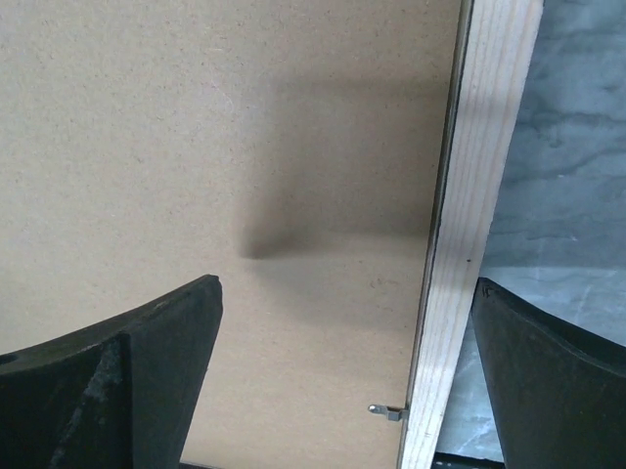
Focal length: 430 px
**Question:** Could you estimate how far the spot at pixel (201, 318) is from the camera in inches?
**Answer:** Approximately 5.3 inches.

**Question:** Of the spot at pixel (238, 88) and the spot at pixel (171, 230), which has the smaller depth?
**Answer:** The spot at pixel (238, 88).

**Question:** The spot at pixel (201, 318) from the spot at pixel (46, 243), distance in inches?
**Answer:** Approximately 4.1 inches.

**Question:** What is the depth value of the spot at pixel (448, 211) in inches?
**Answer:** Approximately 4.8 inches.

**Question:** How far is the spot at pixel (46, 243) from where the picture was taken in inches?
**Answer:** Approximately 7.7 inches.

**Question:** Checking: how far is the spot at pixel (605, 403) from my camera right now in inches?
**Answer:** Approximately 2.4 inches.

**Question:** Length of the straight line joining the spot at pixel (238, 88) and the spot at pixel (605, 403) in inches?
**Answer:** Approximately 4.8 inches.

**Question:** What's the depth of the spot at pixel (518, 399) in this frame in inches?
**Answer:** Approximately 3.8 inches.

